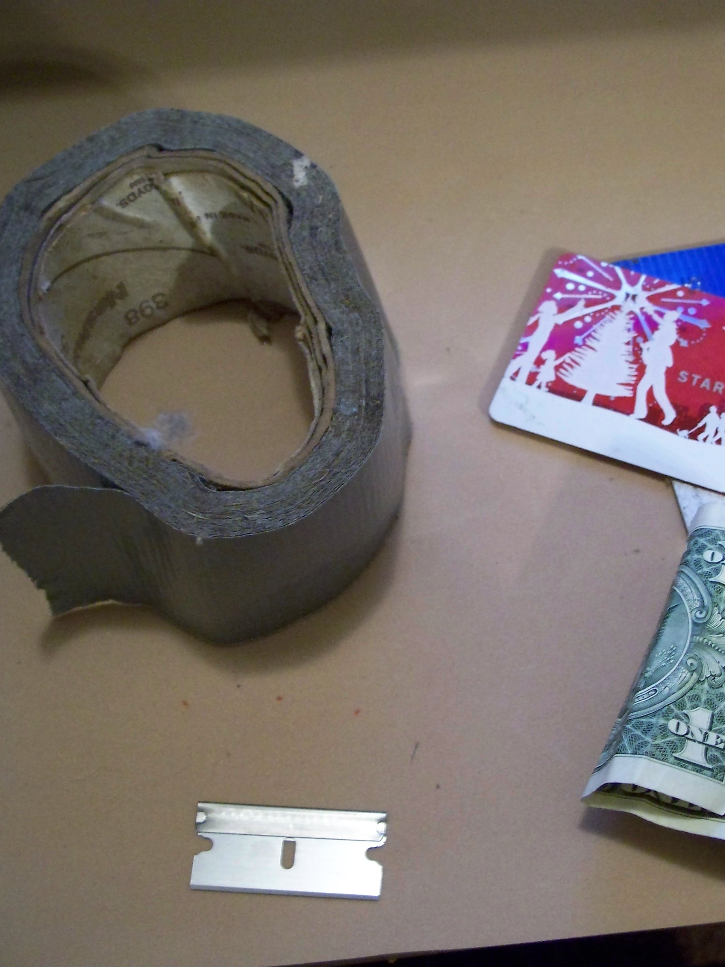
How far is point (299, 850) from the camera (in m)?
0.284
